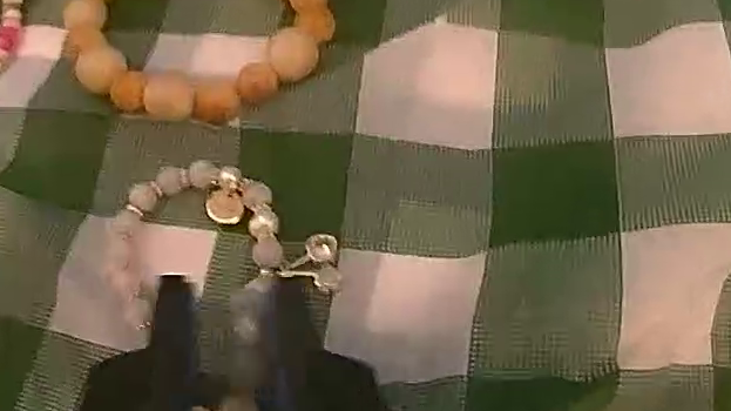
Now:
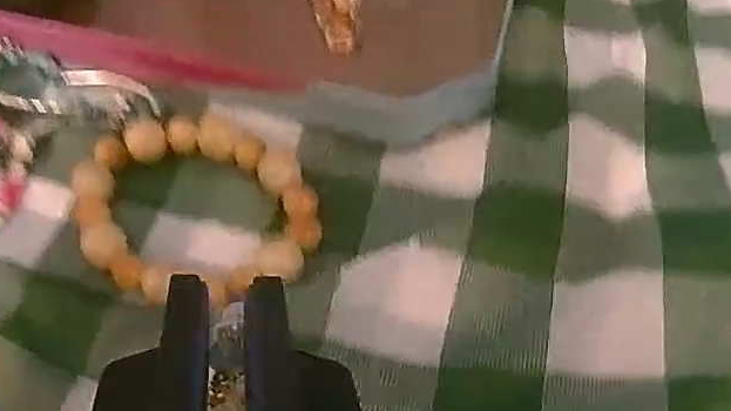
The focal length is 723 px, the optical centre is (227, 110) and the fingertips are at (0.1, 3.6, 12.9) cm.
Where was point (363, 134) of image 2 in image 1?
out of view
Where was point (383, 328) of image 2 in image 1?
[420, 117]
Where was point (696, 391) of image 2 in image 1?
out of view
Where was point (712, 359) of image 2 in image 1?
out of view
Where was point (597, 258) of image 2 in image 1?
[646, 25]
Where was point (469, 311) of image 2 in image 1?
[515, 86]
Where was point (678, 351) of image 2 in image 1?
out of view
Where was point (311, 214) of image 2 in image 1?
[321, 5]
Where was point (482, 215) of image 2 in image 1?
out of view
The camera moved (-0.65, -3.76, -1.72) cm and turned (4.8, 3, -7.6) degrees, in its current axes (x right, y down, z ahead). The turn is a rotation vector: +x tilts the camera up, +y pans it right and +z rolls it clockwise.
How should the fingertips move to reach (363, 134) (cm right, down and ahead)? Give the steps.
Same point in image 1: out of view, so can't triangulate
Estimated depth ~ 21.8 cm
Right of the camera = (x - centre x) * depth / focal length = (363 - 227) * 21.8 / 723 = 4.1 cm
Down from the camera = (y - centre y) * depth / focal length = (134 - 110) * 21.8 / 723 = 0.7 cm
From the fingertips = (right, down, depth) - fingertips = (4.1, 0.7, 21.8) - (0.1, 3.6, 12.9) = (4.0, -2.9, 8.9) cm
Would closing now pinch that exact spot? no
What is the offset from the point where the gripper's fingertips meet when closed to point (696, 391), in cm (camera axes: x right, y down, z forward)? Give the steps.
Same point in image 1: out of view, so can't triangulate
Estimated depth ~ 14.2 cm
Right of the camera ~ 11.7 cm
Down from the camera ~ 7.0 cm
From the fingertips = (right, down, depth) - fingertips = (11.7, 7.0, 14.2) - (0.1, 3.6, 12.9) = (11.6, 3.4, 1.3) cm
Would closing now pinch that exact spot? no
